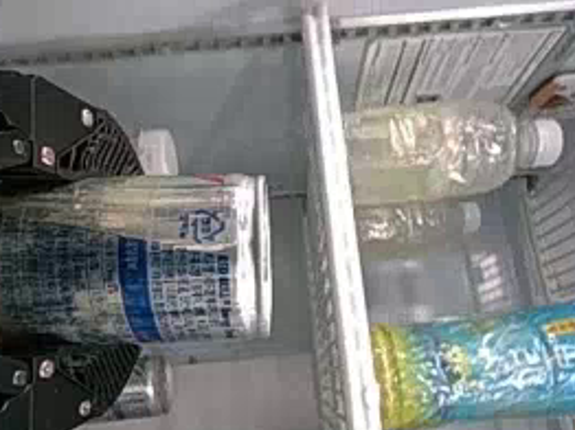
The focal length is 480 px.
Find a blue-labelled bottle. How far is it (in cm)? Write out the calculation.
Location: (549, 360)
Endpoints: (527, 312), (538, 413)
Size in the image = sqrt((538 - 527)**2 + (413 - 312)**2) = 102 px
Actual size ~ 5.8 cm
Depth = focal length * actual size / size in the image = 480 * 5.8 / 102 = 27.3 cm
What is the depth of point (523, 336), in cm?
27.6
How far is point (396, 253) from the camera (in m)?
0.430
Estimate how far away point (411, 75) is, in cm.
36.4
